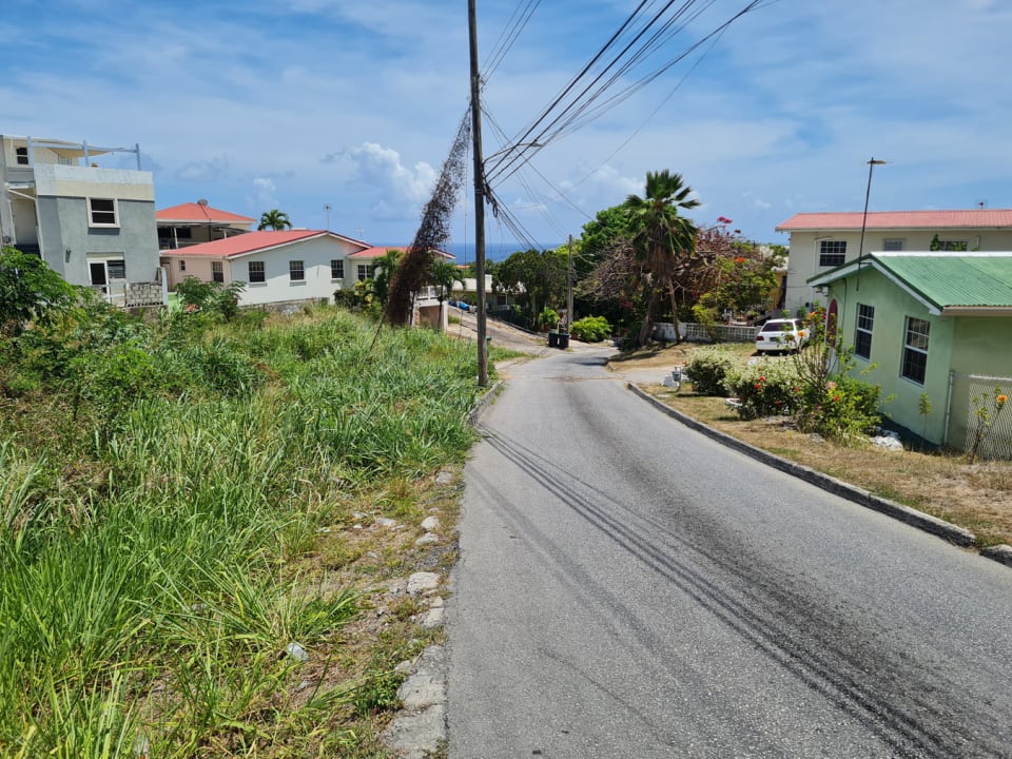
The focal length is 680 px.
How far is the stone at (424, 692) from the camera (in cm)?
497.3
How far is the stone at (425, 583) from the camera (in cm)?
694.1
